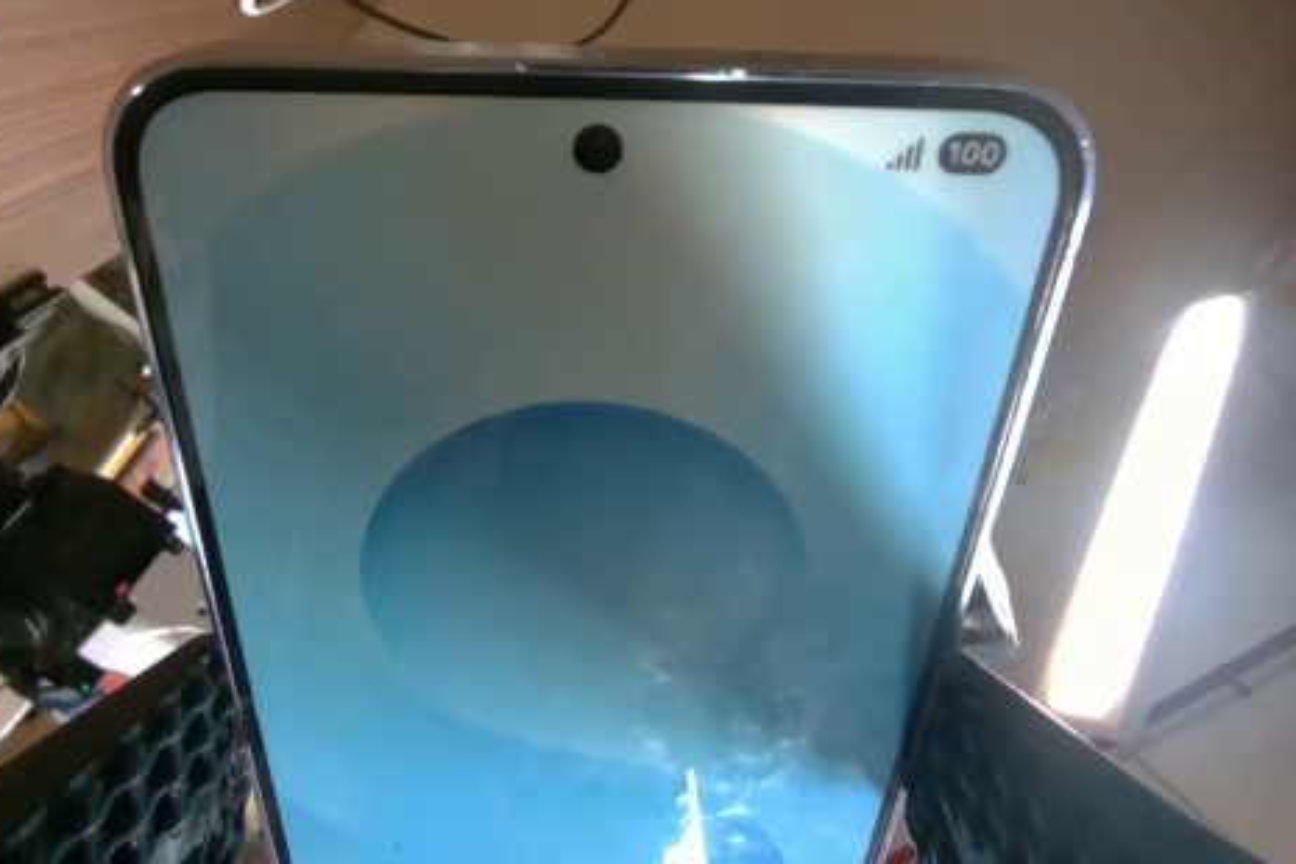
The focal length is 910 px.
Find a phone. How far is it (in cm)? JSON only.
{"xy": [597, 307], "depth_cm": 7.0}
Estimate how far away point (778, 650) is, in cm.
8.4
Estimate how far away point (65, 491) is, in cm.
47.5
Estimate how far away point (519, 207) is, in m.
0.07
